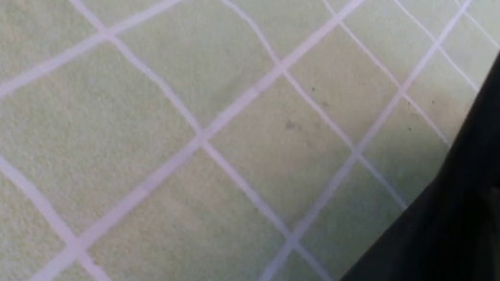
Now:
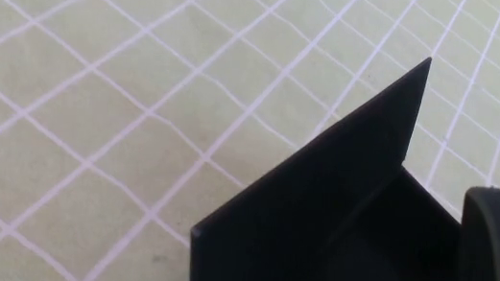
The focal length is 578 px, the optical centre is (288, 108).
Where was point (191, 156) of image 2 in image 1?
[324, 13]
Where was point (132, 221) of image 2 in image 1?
[262, 69]
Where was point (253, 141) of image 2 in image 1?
[388, 17]
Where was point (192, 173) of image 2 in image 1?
[326, 33]
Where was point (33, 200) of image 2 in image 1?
[142, 6]
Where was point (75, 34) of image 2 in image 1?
out of view
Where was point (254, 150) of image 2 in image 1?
[389, 28]
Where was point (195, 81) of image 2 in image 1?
out of view
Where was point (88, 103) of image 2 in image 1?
out of view
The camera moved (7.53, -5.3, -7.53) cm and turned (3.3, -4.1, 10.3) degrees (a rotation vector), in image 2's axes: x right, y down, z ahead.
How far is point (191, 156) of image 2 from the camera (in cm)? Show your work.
Match in image 1: (324, 13)
Lens distortion: small
Corrected for the turn = (324, 13) rotated by (-3.3, 4.1, -10.3) degrees = (350, 38)
Disparity in x = 350 - 191 = 159 px
Pixels from centre = 350 - 288 = 62 px
Depth = (focal length * move right - pixels from centre * move ahead) / disparity = (578 * 7.53 - 62 * (-7.53)) / 159 = (4352.34 - (-466.86)) / 159 = 4819.2 / 159 = 30.3 cm
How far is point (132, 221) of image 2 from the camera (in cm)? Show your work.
Match in image 1: (262, 69)
Lens distortion: small
Corrected for the turn = (262, 69) rotated by (-3.3, 4.1, -10.3) degrees = (300, 104)
Disparity in x = 300 - 132 = 168 px
Pixels from centre = 300 - 288 = 12 px
Depth = (focal length * move right - pixels from centre * move ahead) / disparity = (578 * 7.53 - 12 * (-7.53)) / 168 = (4352.34 - (-90.36)) / 168 = 4442.7 / 168 = 26.4 cm
